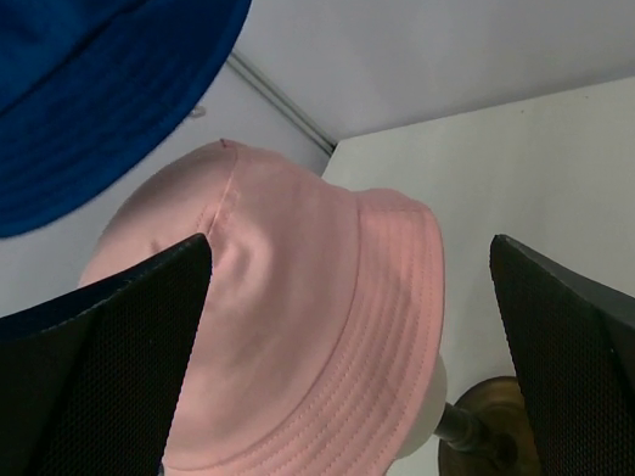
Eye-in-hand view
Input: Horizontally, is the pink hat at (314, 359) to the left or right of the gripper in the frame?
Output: left
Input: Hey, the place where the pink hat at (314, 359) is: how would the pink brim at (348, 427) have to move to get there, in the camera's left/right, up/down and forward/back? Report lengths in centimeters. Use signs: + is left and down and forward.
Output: (+1.7, -3.3, +0.1)
